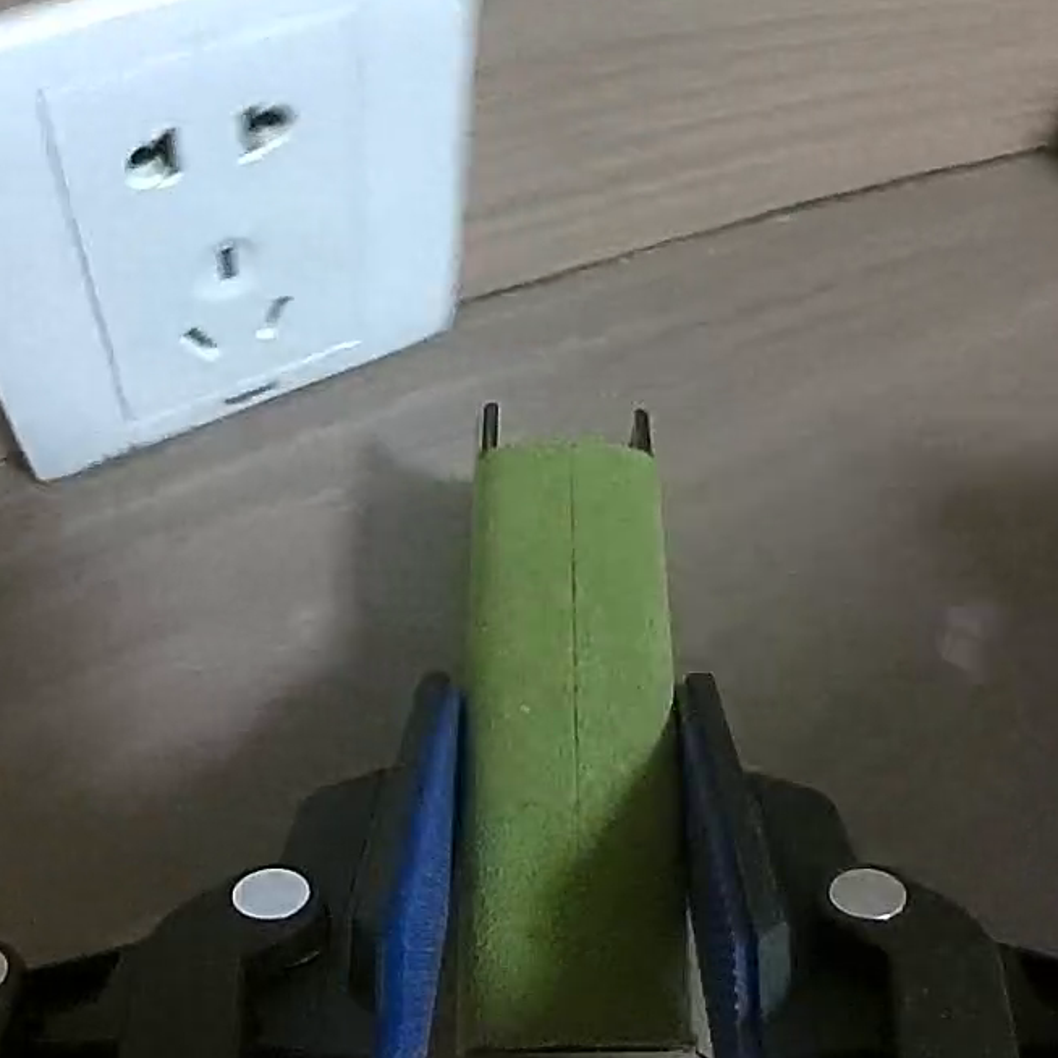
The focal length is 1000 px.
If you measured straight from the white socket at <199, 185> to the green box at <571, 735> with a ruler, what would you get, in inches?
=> 3.6 inches
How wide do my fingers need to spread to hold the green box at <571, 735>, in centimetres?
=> 2.2 centimetres
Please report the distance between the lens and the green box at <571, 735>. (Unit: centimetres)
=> 10.5 centimetres
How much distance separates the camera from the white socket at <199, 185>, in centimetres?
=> 13.2 centimetres
